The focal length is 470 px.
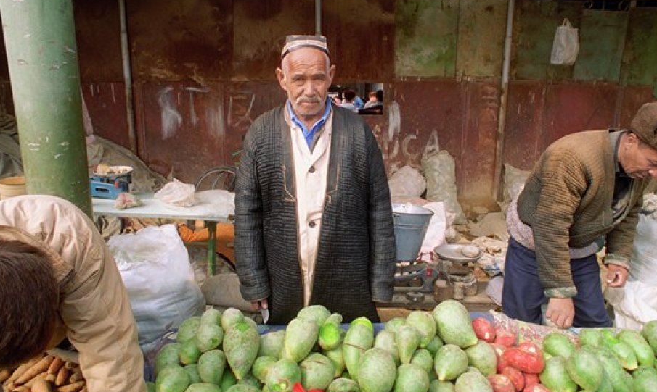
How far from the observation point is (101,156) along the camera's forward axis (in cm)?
579

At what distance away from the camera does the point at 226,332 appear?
1.67 m

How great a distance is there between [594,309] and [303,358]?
172cm

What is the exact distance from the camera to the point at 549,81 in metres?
6.40

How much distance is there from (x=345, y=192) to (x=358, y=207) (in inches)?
4.6

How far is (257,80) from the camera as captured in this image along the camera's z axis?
6.15 meters

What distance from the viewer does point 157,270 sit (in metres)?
2.18

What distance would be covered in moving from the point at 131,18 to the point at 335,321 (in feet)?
18.2

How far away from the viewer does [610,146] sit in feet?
6.82

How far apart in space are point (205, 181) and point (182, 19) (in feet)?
6.86

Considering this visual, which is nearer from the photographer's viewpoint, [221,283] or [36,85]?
[36,85]

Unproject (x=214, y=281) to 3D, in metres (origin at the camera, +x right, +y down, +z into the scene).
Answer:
(-0.85, 0.64, 3.49)

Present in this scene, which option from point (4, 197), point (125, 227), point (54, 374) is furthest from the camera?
point (125, 227)

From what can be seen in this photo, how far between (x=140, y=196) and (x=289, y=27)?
3.03 metres

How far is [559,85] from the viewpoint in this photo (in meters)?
6.42

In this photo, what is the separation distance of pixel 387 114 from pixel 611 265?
427 cm

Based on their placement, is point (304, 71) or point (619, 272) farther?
point (619, 272)

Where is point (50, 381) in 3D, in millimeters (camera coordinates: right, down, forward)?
(-976, 653, 1652)

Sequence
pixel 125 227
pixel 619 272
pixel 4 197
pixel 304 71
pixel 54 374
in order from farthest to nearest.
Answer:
pixel 125 227 → pixel 4 197 → pixel 619 272 → pixel 304 71 → pixel 54 374

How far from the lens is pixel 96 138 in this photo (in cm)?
608

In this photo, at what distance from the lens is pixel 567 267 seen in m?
2.08

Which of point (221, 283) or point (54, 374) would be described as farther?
point (221, 283)

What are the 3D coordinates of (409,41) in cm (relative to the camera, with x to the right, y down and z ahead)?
(106, -203, 616)
